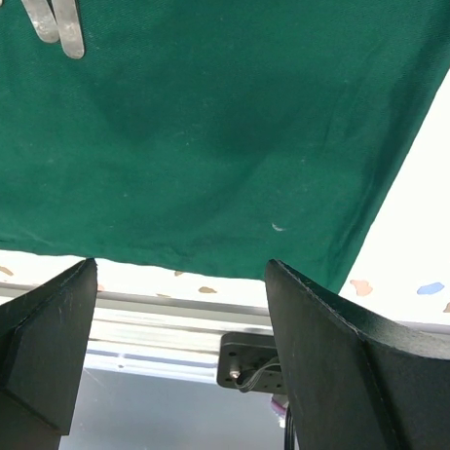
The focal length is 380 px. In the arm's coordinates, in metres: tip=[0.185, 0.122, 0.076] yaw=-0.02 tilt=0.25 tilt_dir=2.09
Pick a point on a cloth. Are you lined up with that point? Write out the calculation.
Cloth: pixel (229, 131)
Spot straight below the gripper: (198, 179)
Offset right in the image ≈ 0.013 m
Offset up in the image ≈ 0.028 m
Image right, in the arm's axes = (cos(yaw), sin(yaw)) = (cos(-0.02), sin(-0.02)) = (1.000, -0.020)
Image up, in the arm's axes = (-sin(yaw), cos(yaw)) = (0.020, 1.000)
Move = offset right × image right + offset up × image up = 0.013 × (1.000, -0.020) + 0.028 × (0.020, 1.000) = (0.014, 0.028) m
Goal = tip + move = (0.185, 0.122) + (0.014, 0.028) = (0.199, 0.150) m
Distance to move = √(0.014² + 0.028²) = 0.031 m
Lined up (within 0.02 m)? 0.031 ≥ 0.02, so no
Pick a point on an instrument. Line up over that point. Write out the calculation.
Instrument: pixel (56, 25)
Spot straight below the gripper: (198, 179)
Offset right in the image ≈ -0.062 m
Offset up in the image ≈ 0.073 m
Image right, in the arm's axes = (cos(yaw), sin(yaw)) = (cos(-0.02), sin(-0.02)) = (1.000, -0.020)
Image up, in the arm's axes = (-sin(yaw), cos(yaw)) = (0.020, 1.000)
Move = offset right × image right + offset up × image up = -0.062 × (1.000, -0.020) + 0.073 × (0.020, 1.000) = (-0.061, 0.074) m
Goal = tip + move = (0.185, 0.122) + (-0.061, 0.074) = (0.124, 0.196) m
Distance to move = √((-0.061)² + 0.074²) = 0.096 m
Already lined up (within 0.02 m)? 0.096 ≥ 0.02, so no
